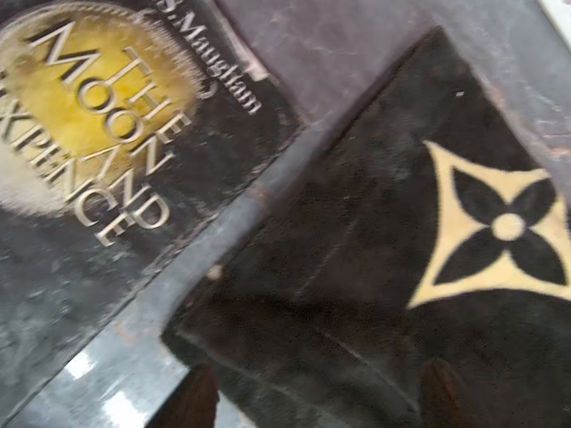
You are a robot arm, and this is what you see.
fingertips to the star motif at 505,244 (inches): 8.1
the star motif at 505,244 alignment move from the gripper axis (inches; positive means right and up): [5.2, -2.6]
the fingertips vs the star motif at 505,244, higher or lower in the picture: lower
